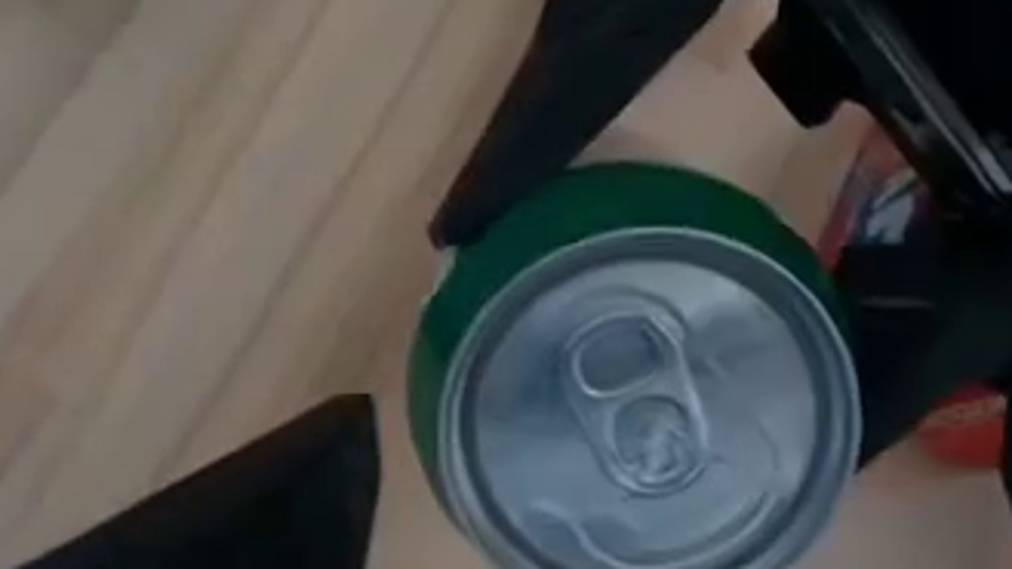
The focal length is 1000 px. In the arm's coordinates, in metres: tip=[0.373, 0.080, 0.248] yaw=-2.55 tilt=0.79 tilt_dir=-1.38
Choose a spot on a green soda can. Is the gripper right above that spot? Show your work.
Green soda can: pixel (632, 429)
Going straight down, the gripper lands at: (606, 474)
Offset right in the image: about 0.003 m
Offset up in the image: about 0.006 m
Image right, in the arm's axes = (cos(yaw), sin(yaw)) = (cos(-2.55), sin(-2.55)) = (-0.830, -0.558)
Image up, in the arm's axes = (-sin(yaw), cos(yaw)) = (0.558, -0.830)
Move = offset right * image right + offset up * image up = 0.003 * (-0.830, -0.558) + 0.006 * (0.558, -0.830) = (0.001, -0.007) m
New position = tip + move = (0.373, 0.080) + (0.001, -0.007) = (0.374, 0.073) m
Length of the move = sqrt(0.001^2 + (-0.007)^2) = 0.007 m
Lined up (within 0.02 m)? 0.007 < 0.02, so yes
